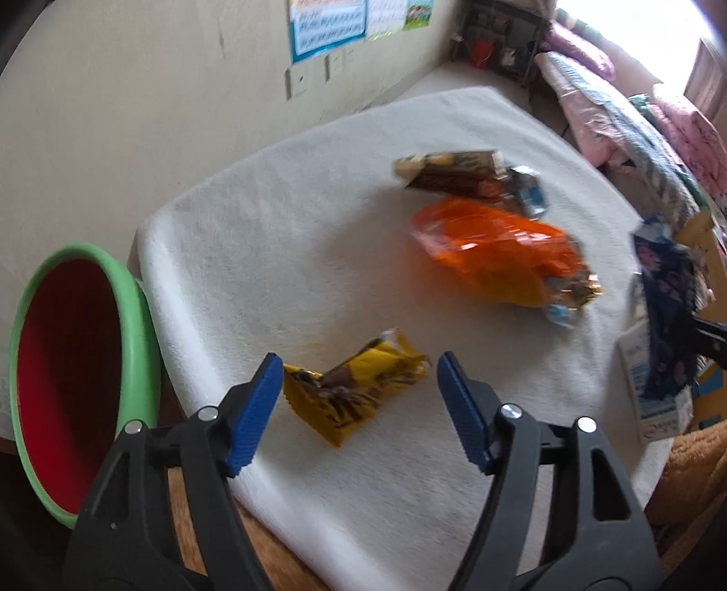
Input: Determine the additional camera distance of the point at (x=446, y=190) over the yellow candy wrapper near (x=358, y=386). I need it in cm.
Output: ~7.3 centimeters
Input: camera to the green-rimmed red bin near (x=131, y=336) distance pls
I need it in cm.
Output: ~12.7 centimeters
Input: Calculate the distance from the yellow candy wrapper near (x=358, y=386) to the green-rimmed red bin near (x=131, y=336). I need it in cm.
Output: ~14.1 centimeters
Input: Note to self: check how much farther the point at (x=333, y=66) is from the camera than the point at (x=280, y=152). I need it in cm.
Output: ~40.2 centimeters
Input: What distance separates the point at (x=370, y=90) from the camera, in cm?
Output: ~91.8 centimeters
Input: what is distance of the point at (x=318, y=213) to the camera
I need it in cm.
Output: ~20.5 centimeters
